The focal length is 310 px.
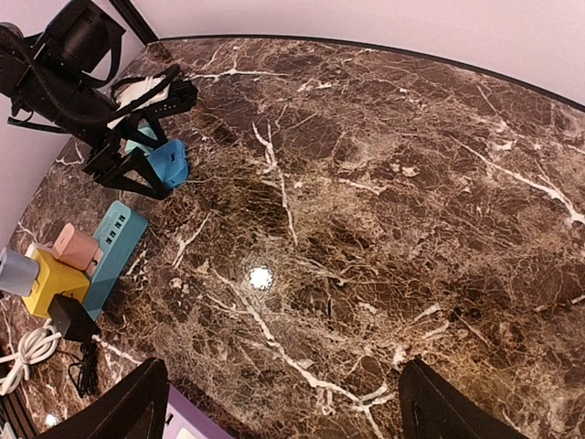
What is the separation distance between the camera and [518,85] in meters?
0.272

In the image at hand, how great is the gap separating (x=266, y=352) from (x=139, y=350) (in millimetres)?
146

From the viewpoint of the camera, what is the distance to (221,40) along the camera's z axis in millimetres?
493

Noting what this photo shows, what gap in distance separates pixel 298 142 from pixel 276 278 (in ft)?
0.487

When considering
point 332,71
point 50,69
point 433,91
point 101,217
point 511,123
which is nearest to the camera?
point 50,69

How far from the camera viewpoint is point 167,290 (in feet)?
1.012

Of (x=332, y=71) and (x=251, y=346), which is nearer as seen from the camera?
(x=251, y=346)

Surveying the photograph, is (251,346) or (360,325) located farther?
(251,346)

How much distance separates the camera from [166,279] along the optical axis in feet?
1.034

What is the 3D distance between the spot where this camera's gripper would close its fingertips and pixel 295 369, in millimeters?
160

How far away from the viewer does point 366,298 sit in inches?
9.57

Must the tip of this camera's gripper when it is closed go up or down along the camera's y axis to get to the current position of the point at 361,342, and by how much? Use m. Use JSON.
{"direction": "down", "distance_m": 0.044}

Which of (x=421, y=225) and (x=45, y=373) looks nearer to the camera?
(x=421, y=225)

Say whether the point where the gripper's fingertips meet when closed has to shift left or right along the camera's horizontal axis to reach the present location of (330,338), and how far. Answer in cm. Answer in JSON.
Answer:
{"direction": "right", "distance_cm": 3.7}

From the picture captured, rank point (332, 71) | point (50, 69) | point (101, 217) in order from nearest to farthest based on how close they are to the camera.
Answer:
1. point (50, 69)
2. point (332, 71)
3. point (101, 217)

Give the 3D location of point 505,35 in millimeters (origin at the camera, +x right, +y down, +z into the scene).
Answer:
(256, -213, 254)

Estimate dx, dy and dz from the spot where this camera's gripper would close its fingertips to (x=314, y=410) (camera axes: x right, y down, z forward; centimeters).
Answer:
(2.4, 9.8, 12.4)

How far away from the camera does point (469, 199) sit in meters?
0.246

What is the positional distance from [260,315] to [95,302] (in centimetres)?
21.0

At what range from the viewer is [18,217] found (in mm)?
538

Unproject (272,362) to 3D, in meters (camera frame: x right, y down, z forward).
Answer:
(-0.009, 0.119, 0.245)

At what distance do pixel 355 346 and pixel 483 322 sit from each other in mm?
106

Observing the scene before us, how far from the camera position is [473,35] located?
0.933ft

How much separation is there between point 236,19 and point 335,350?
1.771 feet

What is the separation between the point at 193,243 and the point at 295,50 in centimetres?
30.4

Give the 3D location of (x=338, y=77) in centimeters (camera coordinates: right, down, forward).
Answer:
(6.8, -17.7, 35.7)

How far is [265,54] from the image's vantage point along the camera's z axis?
1.401ft
